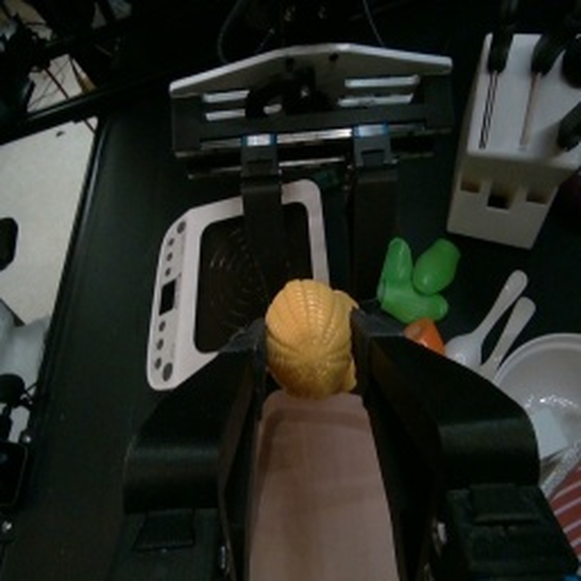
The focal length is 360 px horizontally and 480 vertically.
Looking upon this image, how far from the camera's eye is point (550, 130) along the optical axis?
23.1cm

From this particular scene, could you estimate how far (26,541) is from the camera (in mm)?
318

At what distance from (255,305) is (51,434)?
234mm

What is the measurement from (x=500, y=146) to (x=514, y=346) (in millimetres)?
123

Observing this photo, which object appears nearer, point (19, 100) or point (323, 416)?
point (323, 416)

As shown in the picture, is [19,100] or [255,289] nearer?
[255,289]

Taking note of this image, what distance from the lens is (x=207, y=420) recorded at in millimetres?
80

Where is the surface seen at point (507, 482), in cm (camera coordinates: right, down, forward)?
(4.4, 3.0, 7.2)

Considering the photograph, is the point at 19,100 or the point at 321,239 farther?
the point at 19,100

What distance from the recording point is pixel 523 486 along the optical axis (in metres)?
0.072

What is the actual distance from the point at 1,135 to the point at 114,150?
23.4cm

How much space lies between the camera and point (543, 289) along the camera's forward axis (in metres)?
0.300

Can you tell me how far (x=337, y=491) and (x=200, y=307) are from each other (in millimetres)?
175

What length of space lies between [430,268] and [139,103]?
51.4 cm

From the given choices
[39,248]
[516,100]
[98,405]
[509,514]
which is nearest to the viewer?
[509,514]

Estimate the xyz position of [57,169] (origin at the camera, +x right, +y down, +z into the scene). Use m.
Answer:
(-1.368, -0.524, 2.059)

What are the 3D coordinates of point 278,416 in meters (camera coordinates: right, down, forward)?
(-0.012, 0.083, 0.311)

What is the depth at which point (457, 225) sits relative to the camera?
0.328 meters

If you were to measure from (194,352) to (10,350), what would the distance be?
48.8 centimetres

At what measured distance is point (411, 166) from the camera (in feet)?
1.277

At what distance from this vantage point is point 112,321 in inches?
15.89

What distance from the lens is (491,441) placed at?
0.236 feet

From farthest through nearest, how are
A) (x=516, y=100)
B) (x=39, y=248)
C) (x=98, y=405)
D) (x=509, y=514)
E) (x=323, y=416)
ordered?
(x=39, y=248) > (x=98, y=405) > (x=323, y=416) > (x=516, y=100) > (x=509, y=514)
